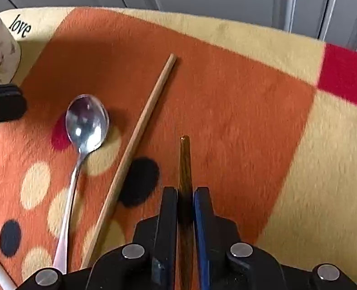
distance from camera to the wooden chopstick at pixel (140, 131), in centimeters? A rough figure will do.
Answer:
about 20cm
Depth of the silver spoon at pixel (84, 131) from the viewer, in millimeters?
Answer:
about 200mm
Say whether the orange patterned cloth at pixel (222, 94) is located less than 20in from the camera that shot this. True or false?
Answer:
true
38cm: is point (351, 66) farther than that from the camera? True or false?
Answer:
false
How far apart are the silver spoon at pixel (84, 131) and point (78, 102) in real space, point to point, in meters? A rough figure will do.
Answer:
about 0.02m
